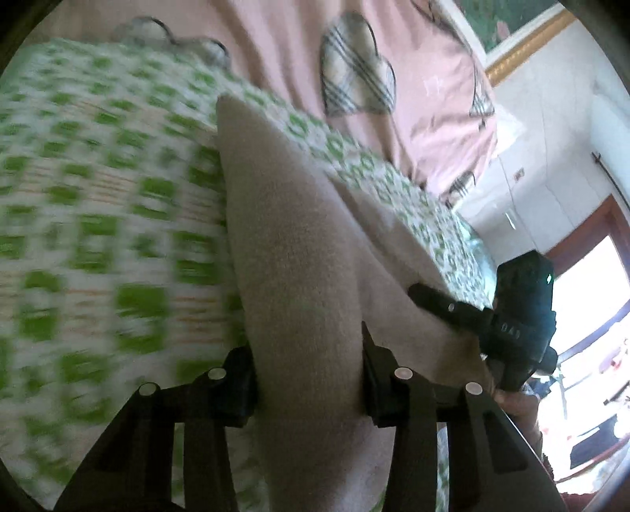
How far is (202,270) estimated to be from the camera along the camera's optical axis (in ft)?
0.498

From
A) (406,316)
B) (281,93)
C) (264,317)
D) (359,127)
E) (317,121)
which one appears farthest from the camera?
(359,127)

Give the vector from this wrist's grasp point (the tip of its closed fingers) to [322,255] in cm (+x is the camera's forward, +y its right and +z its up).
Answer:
(-3.4, 0.5, 3.9)

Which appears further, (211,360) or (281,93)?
(281,93)

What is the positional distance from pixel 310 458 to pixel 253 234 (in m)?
0.094

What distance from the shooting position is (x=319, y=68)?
28.9cm

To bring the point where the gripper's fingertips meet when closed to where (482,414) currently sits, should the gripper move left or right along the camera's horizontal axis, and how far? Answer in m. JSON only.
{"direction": "right", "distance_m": 0.055}

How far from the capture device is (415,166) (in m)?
0.516

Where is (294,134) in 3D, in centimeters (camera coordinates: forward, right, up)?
(30.6, -2.1, 18.3)

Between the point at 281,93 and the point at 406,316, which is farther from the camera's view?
the point at 281,93

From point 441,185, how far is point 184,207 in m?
0.679

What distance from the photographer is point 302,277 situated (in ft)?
0.303

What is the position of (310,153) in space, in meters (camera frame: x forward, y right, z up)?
(0.311, 0.000, 0.153)

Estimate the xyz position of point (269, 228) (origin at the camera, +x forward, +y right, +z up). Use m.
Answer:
(0.101, -0.017, 0.016)

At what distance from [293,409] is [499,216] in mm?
1897

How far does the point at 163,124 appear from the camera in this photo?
0.172 metres

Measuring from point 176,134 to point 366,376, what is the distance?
9.46 inches

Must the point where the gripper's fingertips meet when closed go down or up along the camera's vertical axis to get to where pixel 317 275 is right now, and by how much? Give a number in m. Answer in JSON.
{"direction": "up", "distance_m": 0.031}

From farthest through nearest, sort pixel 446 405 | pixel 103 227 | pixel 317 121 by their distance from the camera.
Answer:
pixel 317 121
pixel 103 227
pixel 446 405

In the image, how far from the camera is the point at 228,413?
63 millimetres

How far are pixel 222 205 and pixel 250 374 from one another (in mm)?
145

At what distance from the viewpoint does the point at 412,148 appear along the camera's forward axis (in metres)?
0.469

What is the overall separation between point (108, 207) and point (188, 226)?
0.205 feet

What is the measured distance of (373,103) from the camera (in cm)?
36.2

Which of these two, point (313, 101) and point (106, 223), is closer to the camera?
point (106, 223)

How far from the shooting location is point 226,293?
0.512ft

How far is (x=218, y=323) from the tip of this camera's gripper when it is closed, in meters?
0.059
